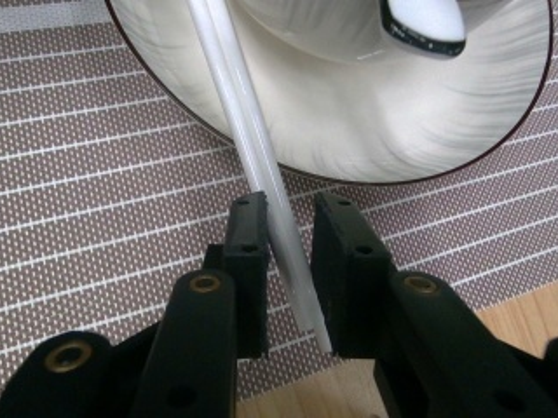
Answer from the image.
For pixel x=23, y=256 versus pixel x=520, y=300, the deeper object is pixel x=520, y=300.
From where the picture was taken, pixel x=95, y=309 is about 121 mm away.
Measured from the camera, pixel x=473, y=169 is 174 mm away.
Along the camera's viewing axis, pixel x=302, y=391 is 132 mm out.
